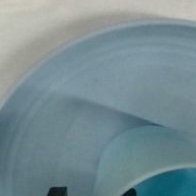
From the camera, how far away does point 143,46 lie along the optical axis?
0.210m

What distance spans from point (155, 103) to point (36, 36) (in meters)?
0.076

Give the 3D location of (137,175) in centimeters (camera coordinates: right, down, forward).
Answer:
(1.5, 2.9, 14.5)

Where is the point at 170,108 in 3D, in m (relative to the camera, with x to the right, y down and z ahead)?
(0.042, 0.006, 0.220)

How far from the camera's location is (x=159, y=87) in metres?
0.216

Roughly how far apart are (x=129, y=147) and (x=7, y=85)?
0.251ft

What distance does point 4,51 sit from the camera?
8.23 inches

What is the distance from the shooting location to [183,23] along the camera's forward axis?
0.684 feet

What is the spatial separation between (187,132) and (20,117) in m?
0.096

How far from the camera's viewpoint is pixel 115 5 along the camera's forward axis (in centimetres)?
20.8

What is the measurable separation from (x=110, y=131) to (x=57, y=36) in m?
0.061

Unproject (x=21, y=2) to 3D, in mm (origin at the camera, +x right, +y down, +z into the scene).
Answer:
(-41, -51, 204)

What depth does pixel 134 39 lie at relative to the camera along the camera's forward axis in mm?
209

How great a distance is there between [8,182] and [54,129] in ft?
0.131

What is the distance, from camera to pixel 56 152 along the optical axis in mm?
219

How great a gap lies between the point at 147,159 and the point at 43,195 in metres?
0.087

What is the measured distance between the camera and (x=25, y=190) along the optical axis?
222 mm

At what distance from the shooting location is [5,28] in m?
0.206
